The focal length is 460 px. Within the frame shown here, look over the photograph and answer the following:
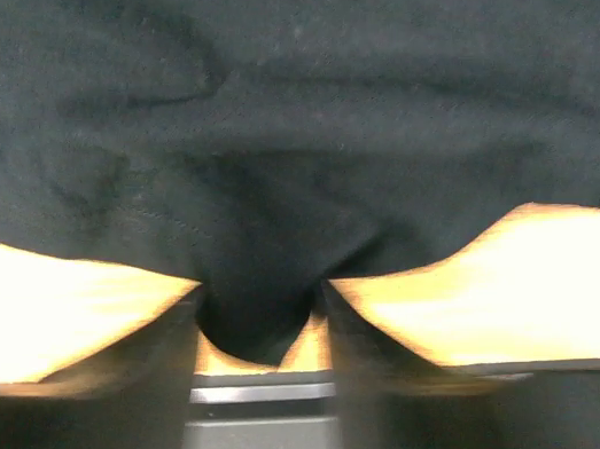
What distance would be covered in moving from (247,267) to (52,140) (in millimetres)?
63

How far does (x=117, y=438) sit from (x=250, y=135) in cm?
7.6

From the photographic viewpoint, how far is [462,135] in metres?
0.115

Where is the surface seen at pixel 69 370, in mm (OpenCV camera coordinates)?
(-40, 26, 76)

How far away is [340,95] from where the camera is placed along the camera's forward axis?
11.1 cm

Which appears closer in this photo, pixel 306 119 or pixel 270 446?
pixel 306 119

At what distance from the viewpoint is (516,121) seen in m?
0.115

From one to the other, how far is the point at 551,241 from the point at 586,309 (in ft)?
0.123

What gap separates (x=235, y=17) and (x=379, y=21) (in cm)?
3.2

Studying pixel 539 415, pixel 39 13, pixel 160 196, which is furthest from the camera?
pixel 160 196

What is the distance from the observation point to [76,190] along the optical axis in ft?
0.401

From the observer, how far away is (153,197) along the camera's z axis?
125 mm

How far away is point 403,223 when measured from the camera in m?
0.134

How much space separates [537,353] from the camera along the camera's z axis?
175 mm

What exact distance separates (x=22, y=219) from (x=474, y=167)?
12.8 cm

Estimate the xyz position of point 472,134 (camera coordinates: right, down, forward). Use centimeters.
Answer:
(4.3, -2.2, 11.5)

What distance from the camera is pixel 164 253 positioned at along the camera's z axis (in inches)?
5.30

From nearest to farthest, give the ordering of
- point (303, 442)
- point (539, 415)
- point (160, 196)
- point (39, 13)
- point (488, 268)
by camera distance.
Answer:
point (539, 415) → point (39, 13) → point (160, 196) → point (488, 268) → point (303, 442)

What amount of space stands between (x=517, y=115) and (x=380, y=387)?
83 mm

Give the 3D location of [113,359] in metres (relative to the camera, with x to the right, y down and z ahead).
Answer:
(-0.035, 0.025, 0.082)

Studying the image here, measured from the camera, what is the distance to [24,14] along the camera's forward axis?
0.098m

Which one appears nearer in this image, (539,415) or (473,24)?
(539,415)

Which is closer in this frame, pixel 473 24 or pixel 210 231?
pixel 473 24
